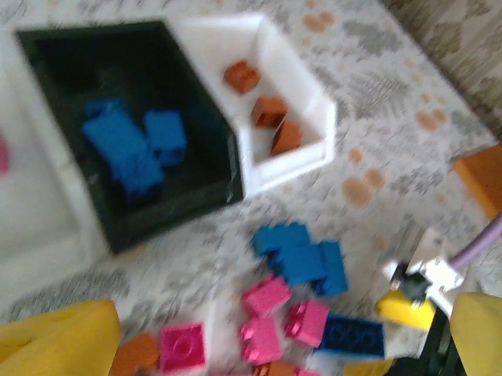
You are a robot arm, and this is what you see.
<question>If a wiper moved leftward across the whole photo, which would it pass later, the pink brick seen at (306, 317) or the orange-brown brick seen at (136, 354)?</question>
<answer>the orange-brown brick</answer>
<question>If a robot correctly reported which side of the pink brick seen at (306, 317) the orange-brown brick seen at (136, 354) is on, what did it report, right or left?</question>
<answer>left</answer>
